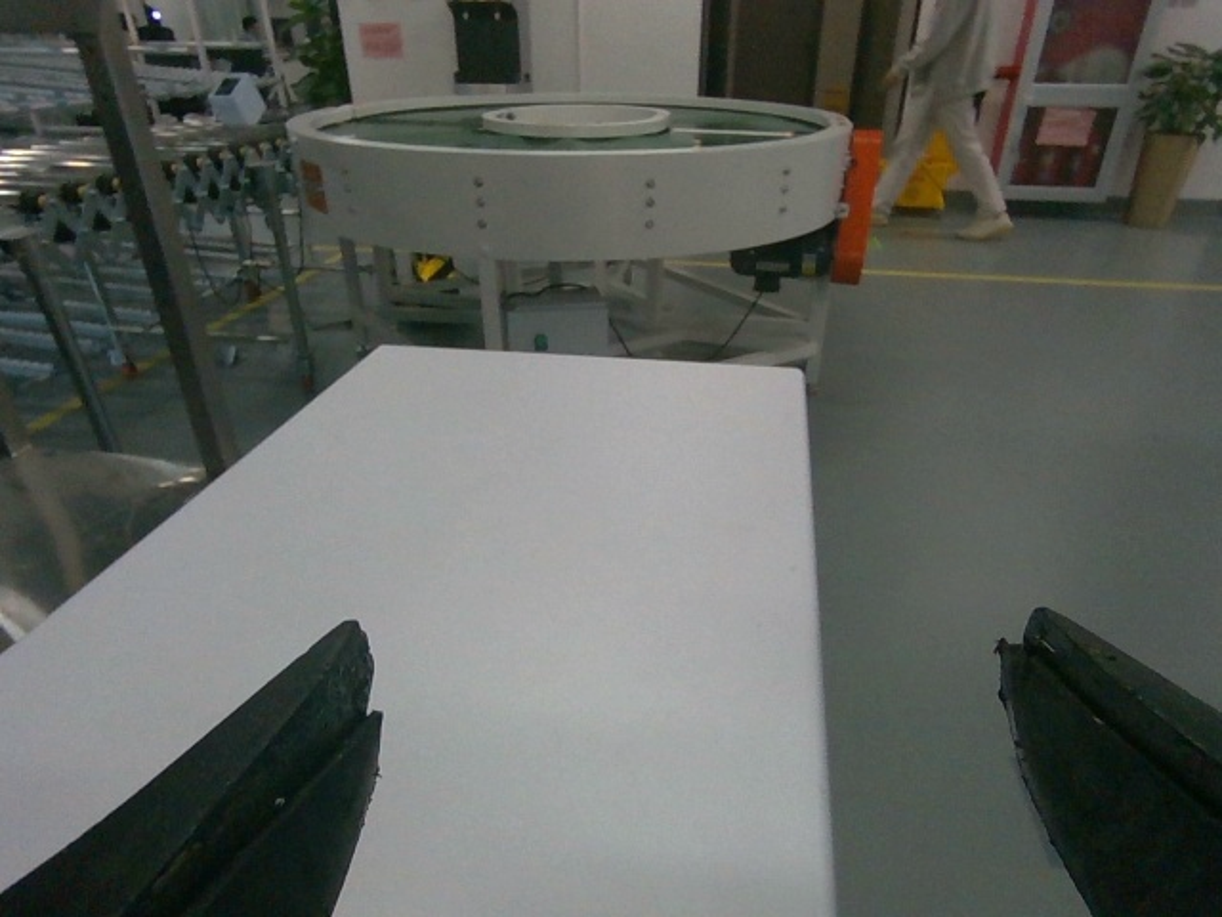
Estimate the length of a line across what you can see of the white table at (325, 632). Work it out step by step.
Real span: about 48.9 cm
Edges: (33, 632), (818, 632)
Span in pixels = 818 - 33 = 785 px
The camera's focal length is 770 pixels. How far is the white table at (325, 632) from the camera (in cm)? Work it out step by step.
Distance from the camera = focal length * real span / span in pixels = 770 * 48.9 / 785 = 48.0 cm
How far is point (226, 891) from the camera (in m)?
0.070
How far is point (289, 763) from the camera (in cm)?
7.8
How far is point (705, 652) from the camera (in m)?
0.460
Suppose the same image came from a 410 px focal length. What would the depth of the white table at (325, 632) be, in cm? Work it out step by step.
Distance from the camera = focal length * real span / span in pixels = 410 * 48.9 / 785 = 25.5 cm
